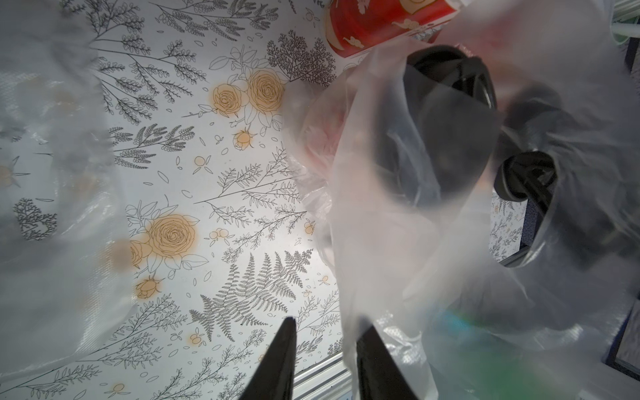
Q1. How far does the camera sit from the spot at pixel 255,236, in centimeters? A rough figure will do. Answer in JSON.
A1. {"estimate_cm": 27}

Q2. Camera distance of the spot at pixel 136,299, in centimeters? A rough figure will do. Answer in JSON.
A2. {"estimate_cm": 23}

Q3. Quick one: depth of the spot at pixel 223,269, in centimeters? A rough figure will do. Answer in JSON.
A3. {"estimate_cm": 26}

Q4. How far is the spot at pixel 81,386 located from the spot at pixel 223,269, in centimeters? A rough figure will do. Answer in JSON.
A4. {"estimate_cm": 16}

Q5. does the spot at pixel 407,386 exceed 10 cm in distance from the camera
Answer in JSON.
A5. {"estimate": false}

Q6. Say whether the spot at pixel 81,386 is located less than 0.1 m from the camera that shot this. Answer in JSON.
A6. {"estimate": false}

